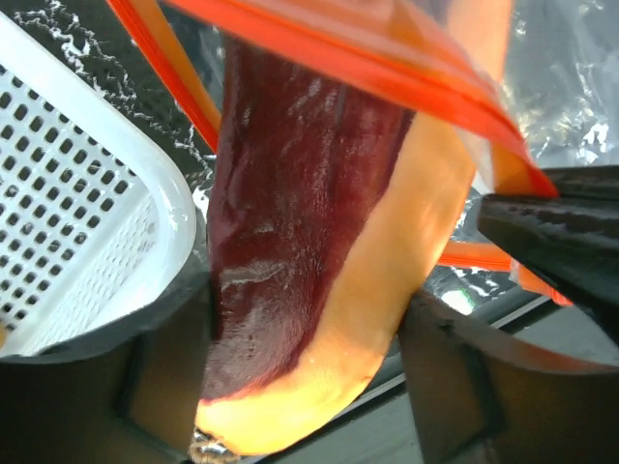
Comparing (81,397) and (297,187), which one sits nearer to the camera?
(81,397)

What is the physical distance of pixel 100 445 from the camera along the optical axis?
7.1cm

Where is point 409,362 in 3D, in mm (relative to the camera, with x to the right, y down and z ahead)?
(33, 43, 127)

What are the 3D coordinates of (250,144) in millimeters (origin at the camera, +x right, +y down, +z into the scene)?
(-19, -28, 117)

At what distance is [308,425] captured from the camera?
0.436ft

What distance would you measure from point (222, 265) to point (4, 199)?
0.660ft

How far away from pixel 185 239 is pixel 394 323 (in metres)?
0.09

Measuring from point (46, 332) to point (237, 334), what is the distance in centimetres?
21.9

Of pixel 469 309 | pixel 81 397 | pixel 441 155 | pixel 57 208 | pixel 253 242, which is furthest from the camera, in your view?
pixel 469 309

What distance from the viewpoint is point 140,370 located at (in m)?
0.08

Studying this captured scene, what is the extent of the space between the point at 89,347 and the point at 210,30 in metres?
0.20

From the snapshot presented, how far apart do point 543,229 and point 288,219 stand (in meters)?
0.07

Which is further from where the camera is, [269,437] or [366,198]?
[269,437]

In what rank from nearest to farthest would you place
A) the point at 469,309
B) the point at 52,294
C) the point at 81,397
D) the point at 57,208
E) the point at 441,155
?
the point at 81,397
the point at 441,155
the point at 57,208
the point at 52,294
the point at 469,309

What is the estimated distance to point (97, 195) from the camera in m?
0.24

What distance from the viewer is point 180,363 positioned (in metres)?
0.11

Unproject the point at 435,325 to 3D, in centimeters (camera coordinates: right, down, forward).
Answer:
(3.4, 2.4, 10.1)

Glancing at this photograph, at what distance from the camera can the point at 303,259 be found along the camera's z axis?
12.4 centimetres

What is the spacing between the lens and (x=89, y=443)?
0.07 m

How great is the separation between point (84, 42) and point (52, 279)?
0.16m

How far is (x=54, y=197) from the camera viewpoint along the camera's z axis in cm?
24.1

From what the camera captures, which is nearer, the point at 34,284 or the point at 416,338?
the point at 416,338

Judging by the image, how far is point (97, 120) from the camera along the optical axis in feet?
0.43
